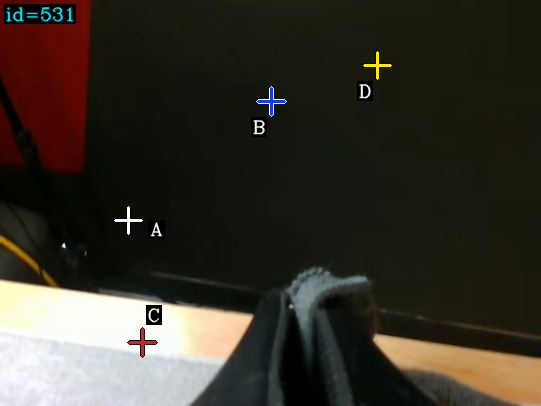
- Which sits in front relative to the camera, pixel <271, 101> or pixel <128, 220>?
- pixel <271, 101>
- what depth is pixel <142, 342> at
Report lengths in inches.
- 21.0 inches
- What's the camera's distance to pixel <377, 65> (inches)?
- 32.0 inches
